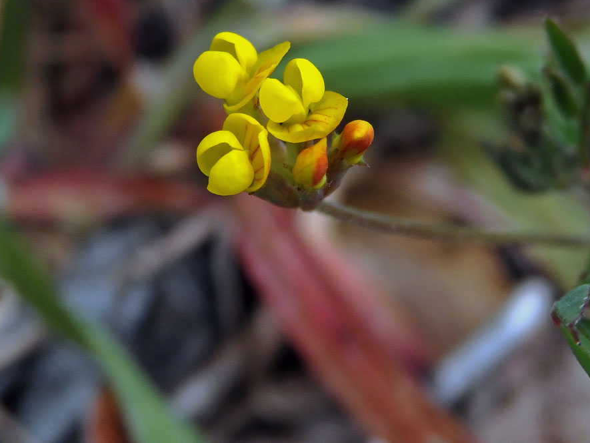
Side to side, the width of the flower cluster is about 0.013 metres.
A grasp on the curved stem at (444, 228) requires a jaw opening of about 0.001 metres.
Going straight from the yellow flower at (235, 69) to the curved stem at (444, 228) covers 0.021 metres.
